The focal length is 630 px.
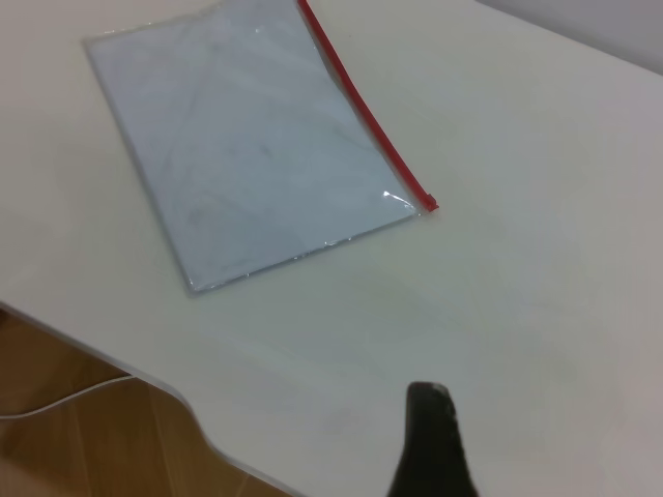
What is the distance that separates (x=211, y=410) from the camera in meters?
0.462

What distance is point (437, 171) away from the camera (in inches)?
23.82

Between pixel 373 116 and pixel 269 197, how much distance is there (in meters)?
0.144

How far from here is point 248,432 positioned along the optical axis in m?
0.457

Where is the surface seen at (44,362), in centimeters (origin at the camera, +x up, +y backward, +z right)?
(-19.6, -114.0, -50.5)

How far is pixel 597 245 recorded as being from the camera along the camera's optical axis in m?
0.579

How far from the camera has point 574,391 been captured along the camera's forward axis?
50.1 cm

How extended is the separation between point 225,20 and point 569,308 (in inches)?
17.99

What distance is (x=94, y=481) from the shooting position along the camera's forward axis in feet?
3.426

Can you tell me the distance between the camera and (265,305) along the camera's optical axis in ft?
1.679

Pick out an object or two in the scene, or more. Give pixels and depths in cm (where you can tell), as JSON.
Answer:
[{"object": "bag", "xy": [260, 145], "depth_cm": 59.8}, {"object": "white cable", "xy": [61, 401]}]

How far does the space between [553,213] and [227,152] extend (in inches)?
12.22

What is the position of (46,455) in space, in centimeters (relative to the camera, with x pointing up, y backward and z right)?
(-33.6, -106.0, -46.6)

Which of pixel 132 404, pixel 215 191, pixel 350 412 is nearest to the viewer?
pixel 350 412

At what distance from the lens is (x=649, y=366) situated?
0.520m

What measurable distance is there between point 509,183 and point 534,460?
0.260m

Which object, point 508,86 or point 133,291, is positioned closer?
point 133,291
